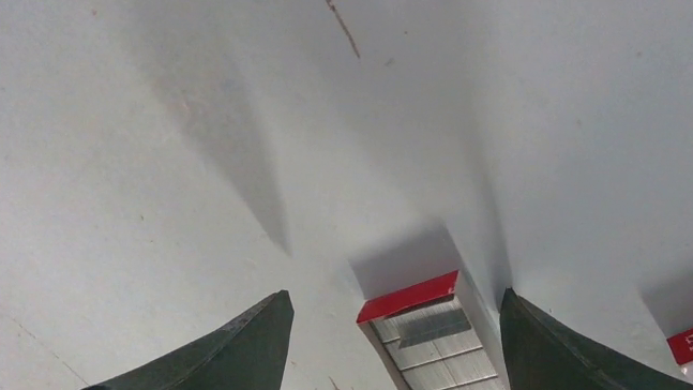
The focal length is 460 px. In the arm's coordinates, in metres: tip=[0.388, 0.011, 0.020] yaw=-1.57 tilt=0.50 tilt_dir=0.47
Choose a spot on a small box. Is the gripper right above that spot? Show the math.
Small box: at (424, 325)
Going straight down, the gripper lands at: (394, 303)
Offset right in the image ~ 0.010 m
Offset up in the image ~ -0.006 m
Image right, in the arm's axes = (cos(yaw), sin(yaw)) = (cos(-1.57), sin(-1.57)) = (0.001, -1.000)
Image up, in the arm's axes = (-sin(yaw), cos(yaw)) = (1.000, 0.001)
Move = offset right * image right + offset up * image up = 0.010 * (0.001, -1.000) + (-0.006) * (1.000, 0.001) = (-0.006, -0.010) m
Target = tip + move = (0.388, 0.011) + (-0.006, -0.010) = (0.382, 0.001) m
Length of the move = sqrt((-0.006)**2 + (-0.010)**2) = 0.012 m
Lined up (within 0.02 m)? 0.012 < 0.02, so yes
